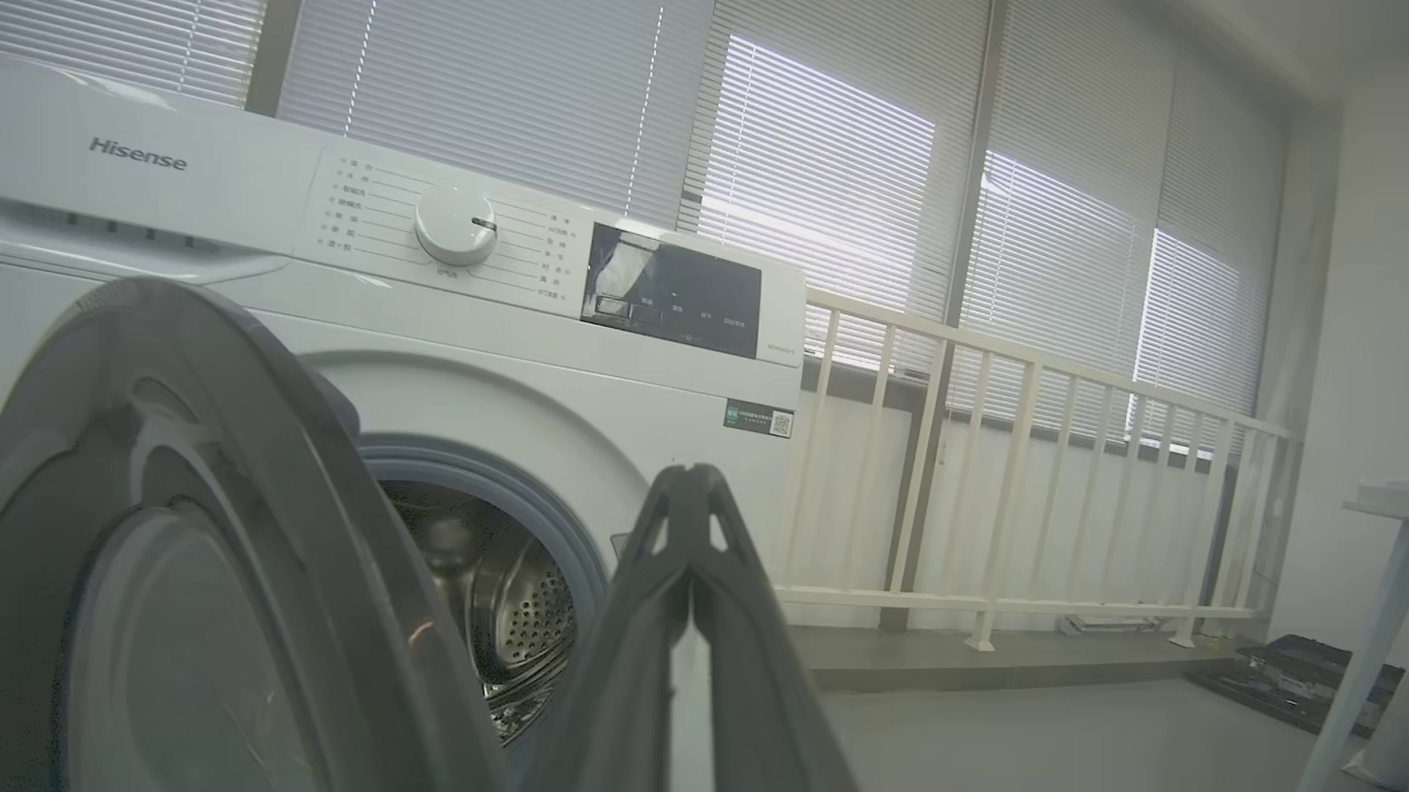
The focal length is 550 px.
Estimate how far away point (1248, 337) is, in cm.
176.9
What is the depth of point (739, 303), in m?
0.467
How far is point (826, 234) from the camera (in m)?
1.338
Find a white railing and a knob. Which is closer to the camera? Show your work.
White railing: at (1132, 570), depth ≈ 147.1 cm
Knob: at (457, 229), depth ≈ 37.9 cm
Depths: 37.9 < 147.1
Closer: knob
